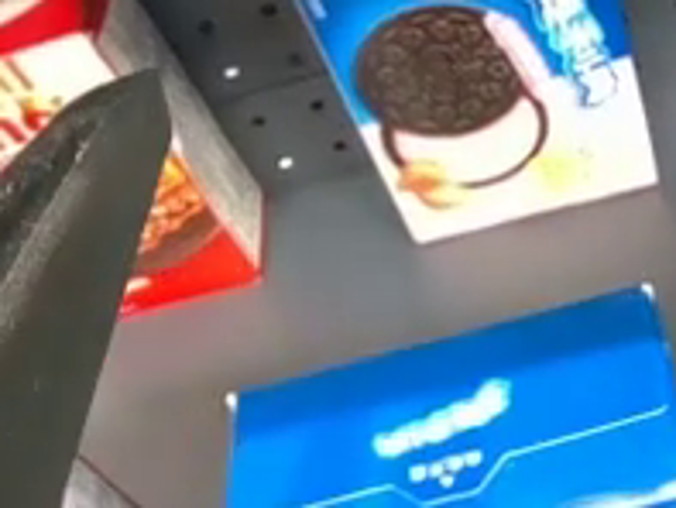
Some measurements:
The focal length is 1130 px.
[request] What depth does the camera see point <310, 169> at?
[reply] around 497 millimeters
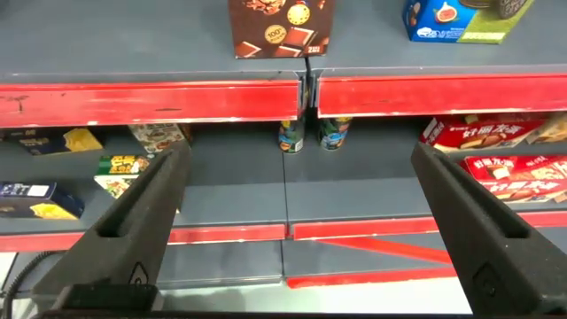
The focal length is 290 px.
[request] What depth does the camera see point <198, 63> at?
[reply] around 282 millimeters
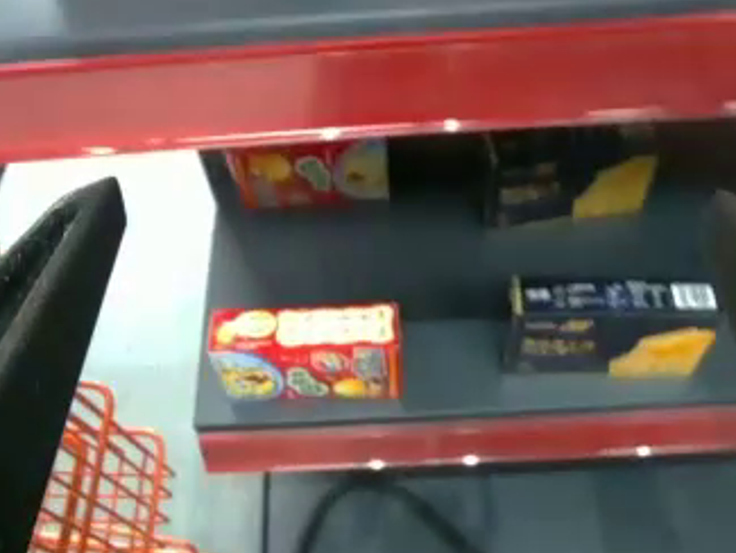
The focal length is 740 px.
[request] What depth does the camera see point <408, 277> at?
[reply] around 765 millimeters
